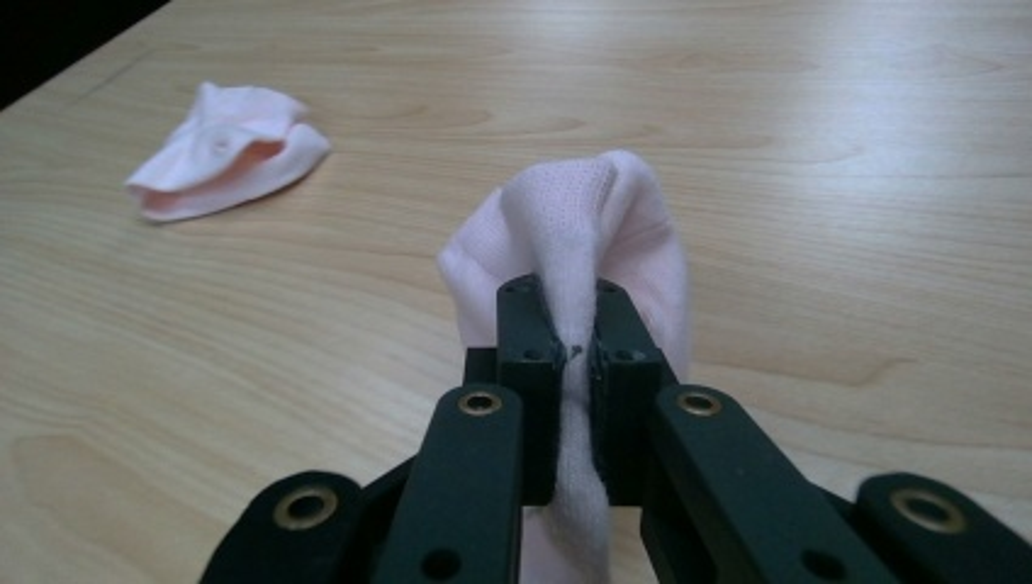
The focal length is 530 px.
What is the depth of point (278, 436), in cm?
18.0
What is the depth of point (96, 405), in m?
0.205
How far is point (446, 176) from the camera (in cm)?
25.0
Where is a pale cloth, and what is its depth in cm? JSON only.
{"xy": [242, 149], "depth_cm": 25.0}
